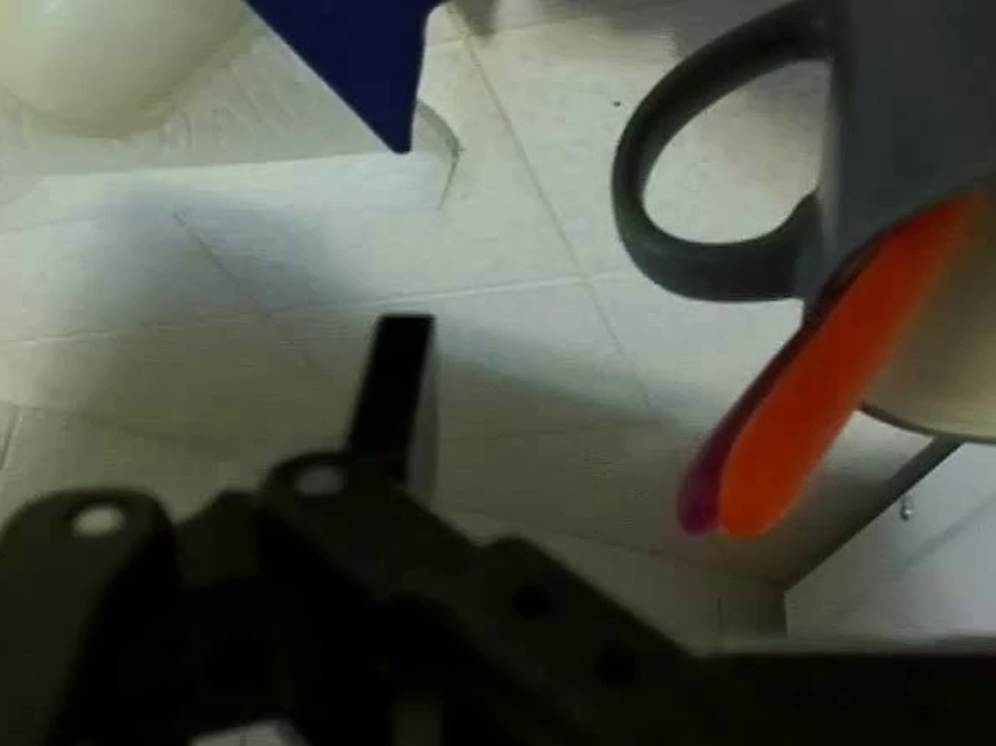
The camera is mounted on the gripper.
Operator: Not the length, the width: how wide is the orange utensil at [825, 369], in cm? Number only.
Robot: 1.2
